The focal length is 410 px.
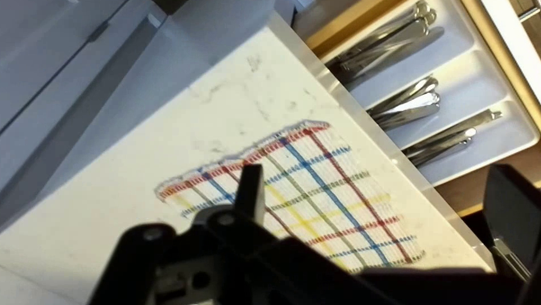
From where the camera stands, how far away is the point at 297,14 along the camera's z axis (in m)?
0.54

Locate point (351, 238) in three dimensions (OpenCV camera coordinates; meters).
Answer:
(0.108, 0.114, 0.544)

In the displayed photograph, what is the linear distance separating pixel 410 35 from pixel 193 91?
27.4 centimetres

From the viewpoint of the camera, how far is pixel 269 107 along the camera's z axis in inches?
16.45

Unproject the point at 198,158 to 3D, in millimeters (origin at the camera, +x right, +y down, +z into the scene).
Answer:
(-82, 7, 482)

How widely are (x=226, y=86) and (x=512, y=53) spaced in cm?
29.5

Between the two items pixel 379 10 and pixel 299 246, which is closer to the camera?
pixel 299 246

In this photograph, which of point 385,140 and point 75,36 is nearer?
point 385,140

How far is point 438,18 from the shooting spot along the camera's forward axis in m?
0.49

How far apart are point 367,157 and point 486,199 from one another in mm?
286

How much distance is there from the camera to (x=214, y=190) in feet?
1.69

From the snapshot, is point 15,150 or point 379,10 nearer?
point 379,10

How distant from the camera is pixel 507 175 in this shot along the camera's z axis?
141 millimetres

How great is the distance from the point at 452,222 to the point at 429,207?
0.165ft

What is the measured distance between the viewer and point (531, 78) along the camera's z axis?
419 millimetres

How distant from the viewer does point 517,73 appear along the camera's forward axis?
0.43 metres

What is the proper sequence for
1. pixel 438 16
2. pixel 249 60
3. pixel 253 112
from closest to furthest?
pixel 249 60 < pixel 253 112 < pixel 438 16

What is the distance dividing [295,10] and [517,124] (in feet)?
1.16

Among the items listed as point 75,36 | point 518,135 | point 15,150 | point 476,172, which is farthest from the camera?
point 75,36

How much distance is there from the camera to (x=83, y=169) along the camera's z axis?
1.724ft

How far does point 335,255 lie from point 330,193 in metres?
0.13

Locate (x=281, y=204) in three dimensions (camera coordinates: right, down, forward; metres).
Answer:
(0.014, 0.065, 0.517)

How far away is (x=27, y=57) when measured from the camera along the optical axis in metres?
0.95
